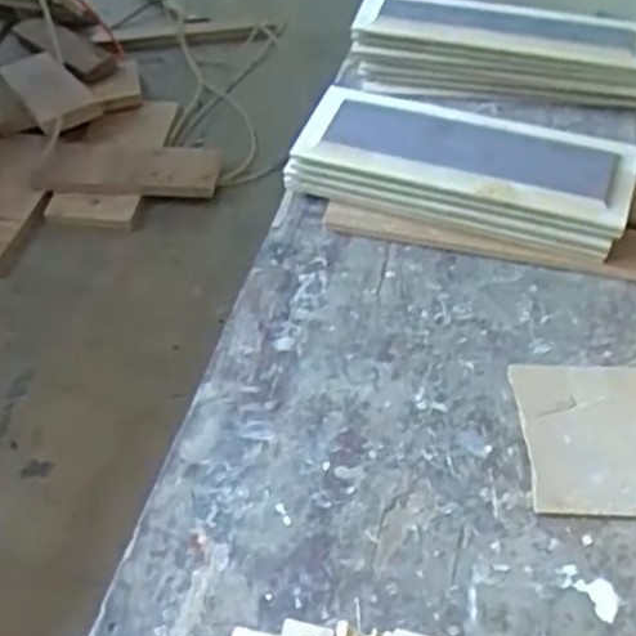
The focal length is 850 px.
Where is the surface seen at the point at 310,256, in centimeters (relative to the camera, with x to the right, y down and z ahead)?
(-0.7, -6.5, 90.4)

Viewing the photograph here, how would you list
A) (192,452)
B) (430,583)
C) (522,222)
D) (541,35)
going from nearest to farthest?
(430,583), (192,452), (522,222), (541,35)

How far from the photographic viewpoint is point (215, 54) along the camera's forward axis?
2.24m

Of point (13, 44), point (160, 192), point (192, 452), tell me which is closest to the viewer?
point (192, 452)

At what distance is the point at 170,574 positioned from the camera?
2.298 ft

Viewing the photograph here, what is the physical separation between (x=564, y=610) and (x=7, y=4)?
83.37 inches

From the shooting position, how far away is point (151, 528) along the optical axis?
72.4cm

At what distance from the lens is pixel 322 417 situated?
2.566 ft

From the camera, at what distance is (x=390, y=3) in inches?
40.23

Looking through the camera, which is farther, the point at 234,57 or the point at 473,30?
the point at 234,57

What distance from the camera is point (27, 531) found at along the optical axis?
5.020ft

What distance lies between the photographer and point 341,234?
0.92 meters

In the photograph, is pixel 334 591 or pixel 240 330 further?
pixel 240 330

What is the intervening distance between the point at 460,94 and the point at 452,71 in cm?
3.1

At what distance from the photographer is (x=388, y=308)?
0.86 meters

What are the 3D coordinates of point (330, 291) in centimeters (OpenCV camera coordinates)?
(1.3, -2.7, 87.7)

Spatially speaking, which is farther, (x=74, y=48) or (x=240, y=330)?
(x=74, y=48)

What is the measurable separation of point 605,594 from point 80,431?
1.18 meters

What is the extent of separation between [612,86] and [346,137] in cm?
31.8

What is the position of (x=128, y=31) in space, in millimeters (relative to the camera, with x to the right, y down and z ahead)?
(-517, -781, 2322)

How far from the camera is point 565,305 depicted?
841 millimetres

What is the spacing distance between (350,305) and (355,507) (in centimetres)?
22.6

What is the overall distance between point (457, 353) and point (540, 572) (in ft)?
0.74
